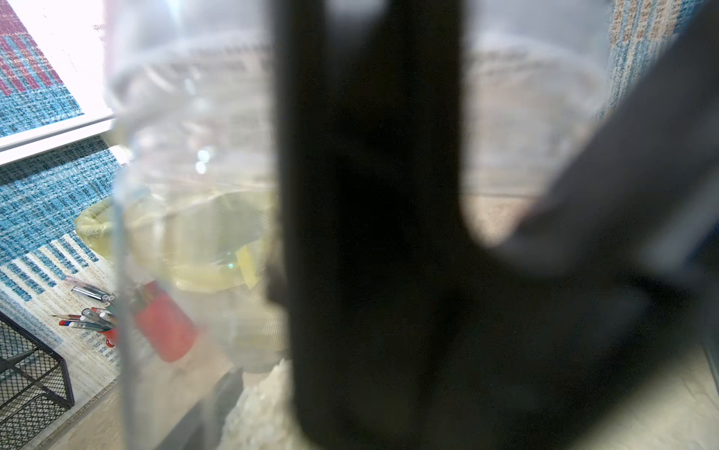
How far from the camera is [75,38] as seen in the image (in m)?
0.386

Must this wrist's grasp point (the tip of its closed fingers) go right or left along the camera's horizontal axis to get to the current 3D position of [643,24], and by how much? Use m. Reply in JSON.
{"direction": "right", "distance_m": 0.497}

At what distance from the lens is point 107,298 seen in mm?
451

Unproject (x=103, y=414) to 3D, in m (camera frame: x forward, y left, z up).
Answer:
(0.387, 0.376, -0.284)

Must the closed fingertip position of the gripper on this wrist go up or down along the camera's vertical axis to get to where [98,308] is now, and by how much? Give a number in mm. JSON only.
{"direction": "down", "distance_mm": 99}

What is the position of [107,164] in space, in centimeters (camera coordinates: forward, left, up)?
(43.5, 41.5, 8.7)

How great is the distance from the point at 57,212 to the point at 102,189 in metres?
0.064

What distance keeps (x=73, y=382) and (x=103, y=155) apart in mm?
366

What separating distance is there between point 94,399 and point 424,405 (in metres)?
0.600

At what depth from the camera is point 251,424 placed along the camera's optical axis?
78mm

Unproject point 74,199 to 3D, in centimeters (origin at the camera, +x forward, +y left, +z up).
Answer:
(41.2, 44.8, 2.8)

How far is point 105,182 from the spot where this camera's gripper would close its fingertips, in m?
0.552

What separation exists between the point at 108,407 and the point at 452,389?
566mm

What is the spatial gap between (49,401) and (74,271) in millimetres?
194

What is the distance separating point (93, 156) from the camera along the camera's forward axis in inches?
16.56

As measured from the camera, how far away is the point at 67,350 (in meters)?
0.421

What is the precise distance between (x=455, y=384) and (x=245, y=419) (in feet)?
0.202

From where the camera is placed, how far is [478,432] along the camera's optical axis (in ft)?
0.203

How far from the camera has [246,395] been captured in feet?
0.250

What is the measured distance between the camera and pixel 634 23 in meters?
0.425

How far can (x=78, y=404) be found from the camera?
0.413 metres
